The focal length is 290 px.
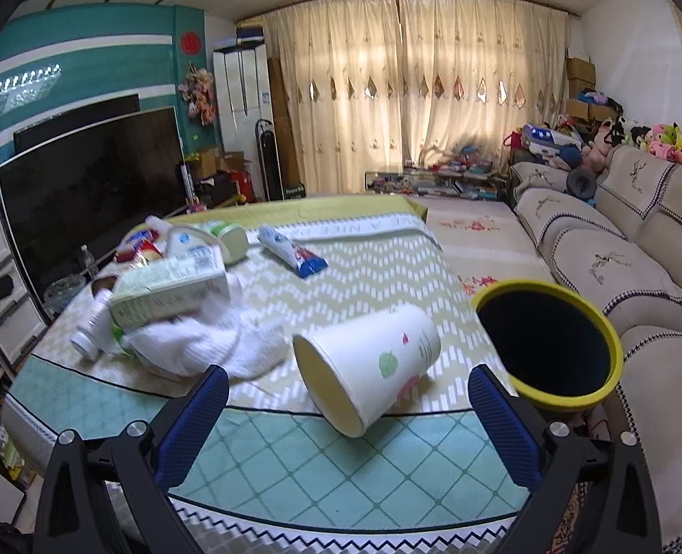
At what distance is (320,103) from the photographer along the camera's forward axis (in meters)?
2.604

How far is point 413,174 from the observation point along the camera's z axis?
8.476ft

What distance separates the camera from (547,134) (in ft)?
5.303

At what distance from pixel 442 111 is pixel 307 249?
273.7 centimetres

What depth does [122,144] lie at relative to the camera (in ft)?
4.569

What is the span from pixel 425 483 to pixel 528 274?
1442 millimetres

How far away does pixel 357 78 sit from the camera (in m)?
2.422

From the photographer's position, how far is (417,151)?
2.731 meters

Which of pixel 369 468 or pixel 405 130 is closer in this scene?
pixel 369 468

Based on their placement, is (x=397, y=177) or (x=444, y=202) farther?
(x=397, y=177)

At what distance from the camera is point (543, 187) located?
1620 millimetres

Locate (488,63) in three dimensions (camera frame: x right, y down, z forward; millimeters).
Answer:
(1365, -2036, 1911)

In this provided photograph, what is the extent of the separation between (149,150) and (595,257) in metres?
2.690

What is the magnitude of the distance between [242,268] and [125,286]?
0.181 meters

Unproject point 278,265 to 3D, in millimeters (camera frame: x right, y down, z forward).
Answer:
(-85, -17, 390)

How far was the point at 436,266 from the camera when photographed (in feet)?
1.159

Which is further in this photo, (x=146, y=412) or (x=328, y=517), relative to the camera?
(x=146, y=412)

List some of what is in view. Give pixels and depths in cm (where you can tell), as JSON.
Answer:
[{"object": "yellow-rimmed dark bin", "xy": [546, 344], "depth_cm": 38.1}, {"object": "sofa", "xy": [633, 243]}, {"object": "tube", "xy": [294, 255], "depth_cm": 37.3}, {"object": "white paper cup", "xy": [365, 363], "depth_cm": 16.3}]
